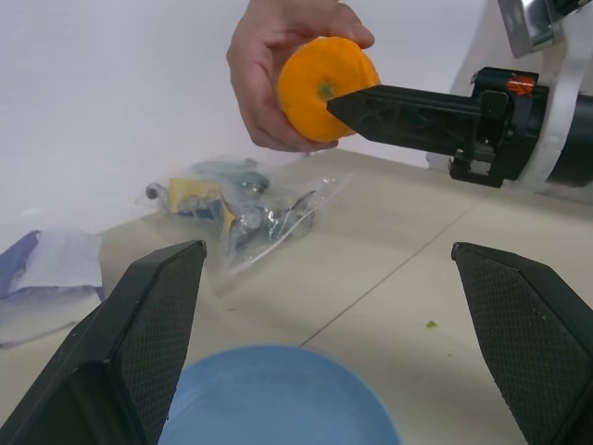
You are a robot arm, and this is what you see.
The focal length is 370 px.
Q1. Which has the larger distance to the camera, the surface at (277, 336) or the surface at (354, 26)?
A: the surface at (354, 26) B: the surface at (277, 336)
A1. B: the surface at (277, 336)

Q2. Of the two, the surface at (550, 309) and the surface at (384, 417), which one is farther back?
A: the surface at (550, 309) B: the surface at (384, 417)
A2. B: the surface at (384, 417)

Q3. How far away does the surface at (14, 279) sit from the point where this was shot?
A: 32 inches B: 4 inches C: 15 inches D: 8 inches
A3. C: 15 inches

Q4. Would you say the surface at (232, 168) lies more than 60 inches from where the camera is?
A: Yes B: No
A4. B: No

